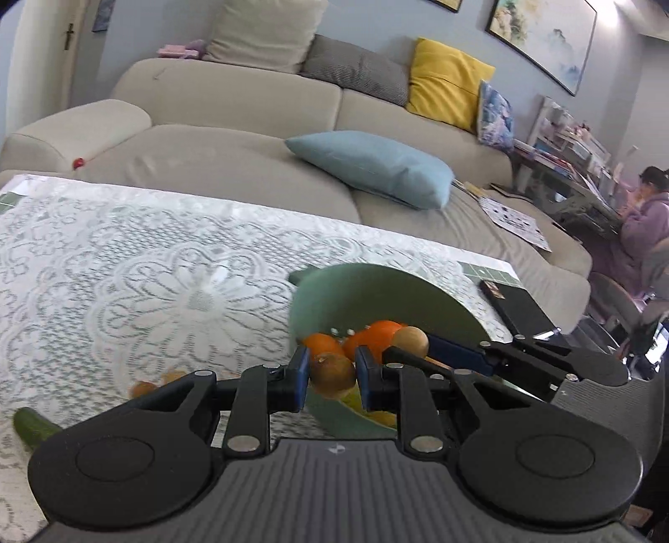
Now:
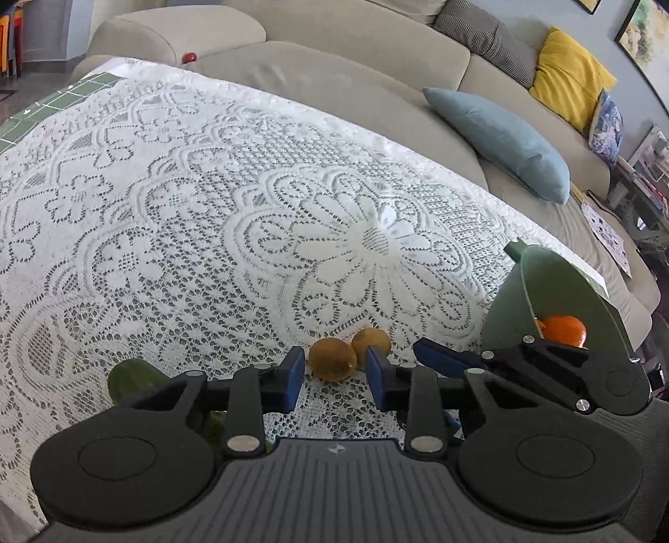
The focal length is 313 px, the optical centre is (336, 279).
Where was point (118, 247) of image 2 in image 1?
[21, 341]
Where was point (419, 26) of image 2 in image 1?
[288, 77]
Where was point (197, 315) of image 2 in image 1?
[67, 380]
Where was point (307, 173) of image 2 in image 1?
[153, 256]
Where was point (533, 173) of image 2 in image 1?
[403, 188]
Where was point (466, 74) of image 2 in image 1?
[339, 111]
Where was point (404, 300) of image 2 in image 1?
[222, 345]
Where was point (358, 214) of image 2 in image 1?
[189, 282]
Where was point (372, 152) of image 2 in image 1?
[219, 220]
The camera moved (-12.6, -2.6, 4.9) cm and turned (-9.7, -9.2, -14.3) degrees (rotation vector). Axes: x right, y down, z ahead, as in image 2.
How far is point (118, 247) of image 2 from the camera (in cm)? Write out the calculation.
In image 1: (21, 341)
Lens distortion: too large to triangulate
Depth by eye: about 18.2 cm
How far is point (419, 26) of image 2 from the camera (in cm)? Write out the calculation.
In image 1: (288, 77)
Lens distortion: too large to triangulate
Depth by eye: about 86.9 cm
